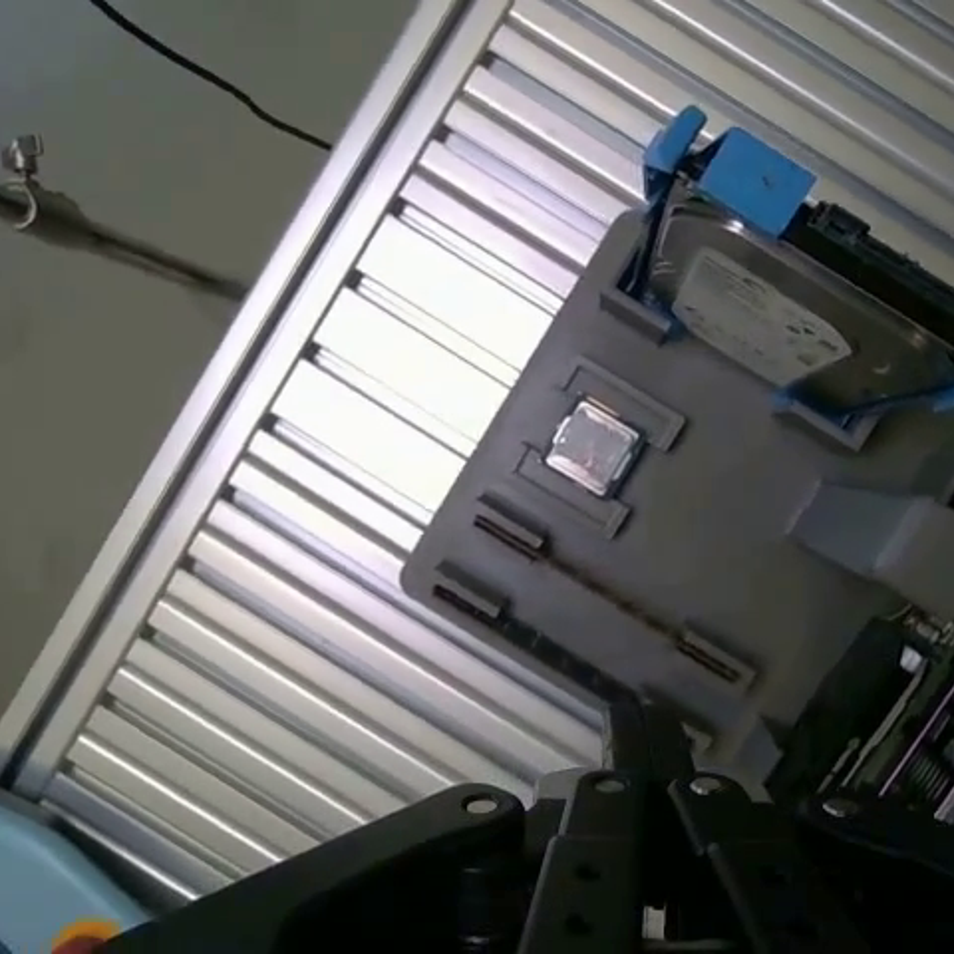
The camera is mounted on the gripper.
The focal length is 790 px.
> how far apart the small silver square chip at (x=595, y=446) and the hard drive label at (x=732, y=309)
4 inches
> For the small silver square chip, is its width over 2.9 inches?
no
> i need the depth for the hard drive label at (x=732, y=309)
11 inches
